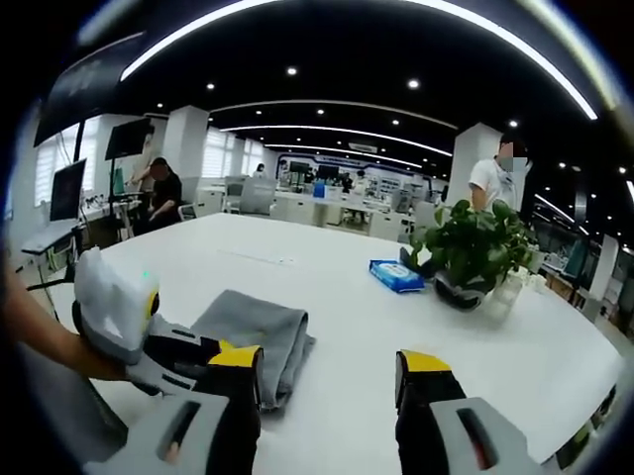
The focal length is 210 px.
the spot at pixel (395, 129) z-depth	4262 mm
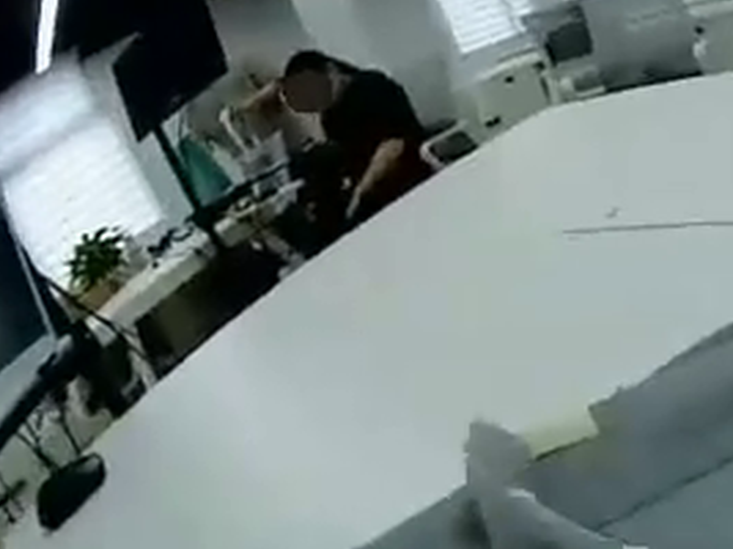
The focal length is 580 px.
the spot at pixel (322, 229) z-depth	2265 mm
